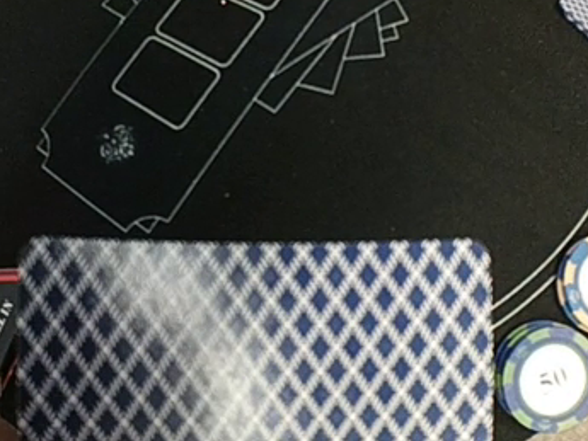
Is point 556,11 nearer the camera than point 111,305 is?
no

please estimate depth for point 547,365
I need it in mm. Digits only.
194

Range to point 40,363? I need it in mm. Digits only.
64

Would point 345,407 be more than 40 mm from the camera in this shot?
yes

I'd like the distance from the camera to point 503,332. I need it in mm. Digits only.
208

Need depth of point 326,89 from the camera. I need it in mm. Digits only.
242

Estimate the real-world distance between point 556,11 and point 503,332. I need it in mm. Digits only.
146

